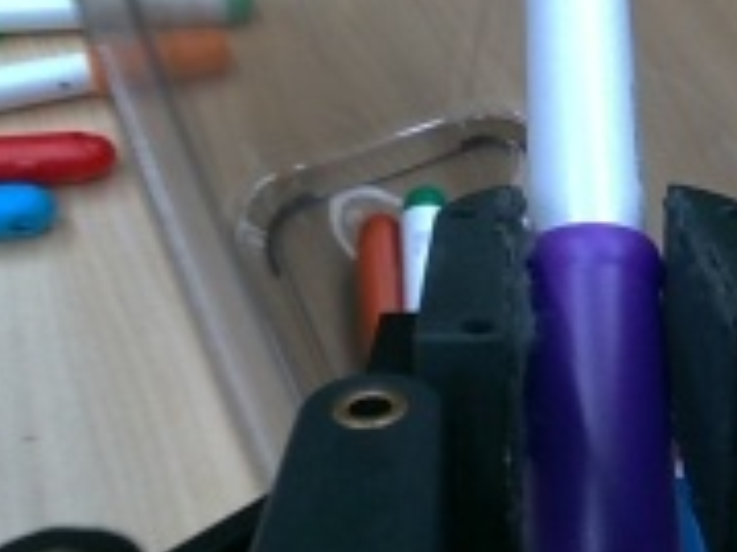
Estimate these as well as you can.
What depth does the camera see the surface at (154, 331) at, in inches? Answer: Roughly 11.6 inches.
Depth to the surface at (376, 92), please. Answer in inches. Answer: Close to 12.5 inches.
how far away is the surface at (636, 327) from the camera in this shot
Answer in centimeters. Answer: Its depth is about 8.8 centimeters.
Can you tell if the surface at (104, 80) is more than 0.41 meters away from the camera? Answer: nope
